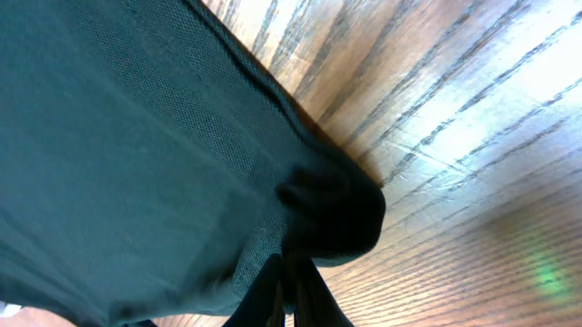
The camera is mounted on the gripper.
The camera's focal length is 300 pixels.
Question: The surface at (x=527, y=84) and the surface at (x=381, y=302): which is further from the camera?
Answer: surface at (x=381, y=302)

Question: Out of the cloth located at (x=136, y=154) and the surface at (x=296, y=203), which one is the farther away?
Answer: cloth located at (x=136, y=154)

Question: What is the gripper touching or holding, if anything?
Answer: The dark fabric

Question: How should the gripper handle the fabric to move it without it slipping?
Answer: Pinch it firmly and lift slowly

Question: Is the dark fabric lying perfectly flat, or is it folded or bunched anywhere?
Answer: It is bunched and folded near the gripper's fingertips.

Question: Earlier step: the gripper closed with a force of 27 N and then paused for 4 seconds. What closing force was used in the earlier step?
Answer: 27 N

